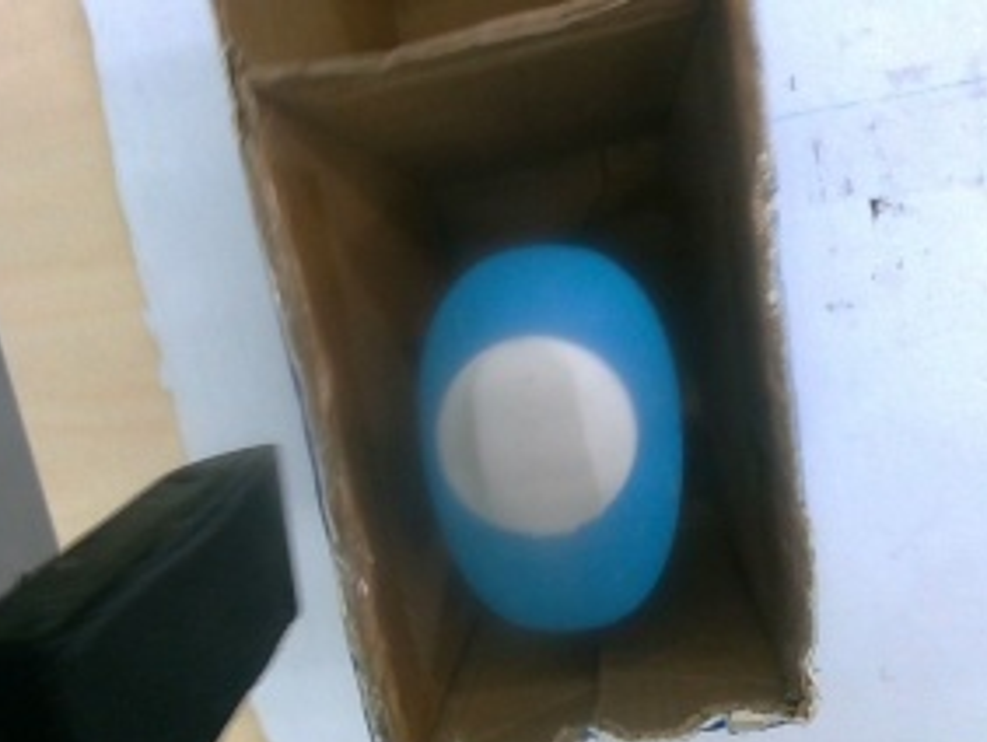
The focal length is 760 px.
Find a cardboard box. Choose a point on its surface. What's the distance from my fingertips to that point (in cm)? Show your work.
Where the fingertips would meet: pixel (639, 471), depth ≈ 11.4 cm
Cardboard box: pixel (505, 92), depth ≈ 18.2 cm
Ahead = object depth − fingertip depth = 18.2 − 11.4 = 6.8 cm
Right of the fingertips ≈ -2.6 cm
Down from the fingertips ≈ -8.6 cm
Total distance = √(ahead² + right² + down²) = √(6.8² + (-2.6)² + (-8.6)²) = 11.3 cm
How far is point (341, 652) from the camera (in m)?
0.34
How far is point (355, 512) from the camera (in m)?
0.16
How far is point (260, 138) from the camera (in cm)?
14.7
